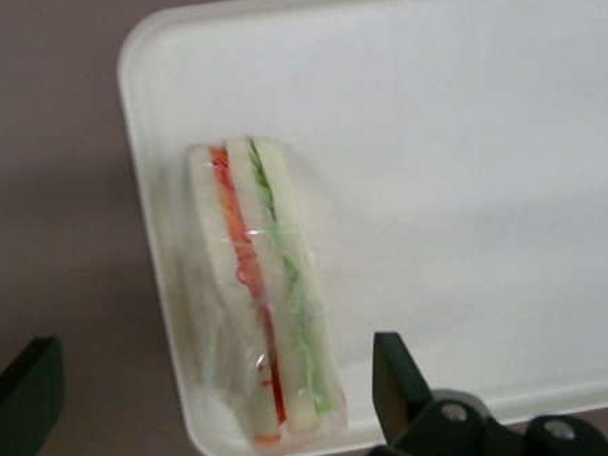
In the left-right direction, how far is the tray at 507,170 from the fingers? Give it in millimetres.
Right: 138 mm.
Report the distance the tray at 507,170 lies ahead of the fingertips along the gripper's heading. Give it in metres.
0.148 m.
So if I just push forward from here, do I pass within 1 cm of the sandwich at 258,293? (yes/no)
No.
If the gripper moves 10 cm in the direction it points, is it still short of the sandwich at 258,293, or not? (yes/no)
No.
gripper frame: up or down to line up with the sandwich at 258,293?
Down.
